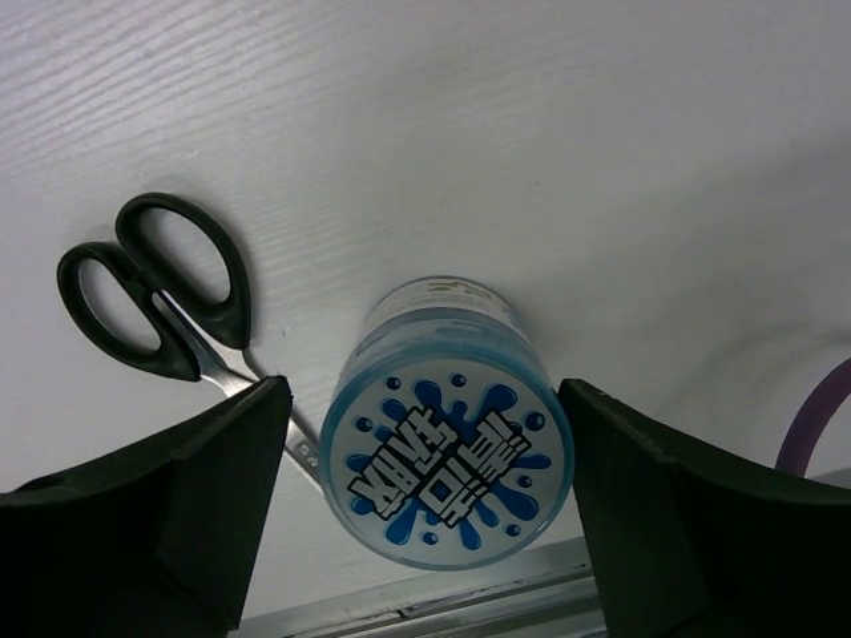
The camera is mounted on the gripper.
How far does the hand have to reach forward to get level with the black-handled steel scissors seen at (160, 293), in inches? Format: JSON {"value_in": 1.7}
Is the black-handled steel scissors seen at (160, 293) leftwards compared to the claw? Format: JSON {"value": true}
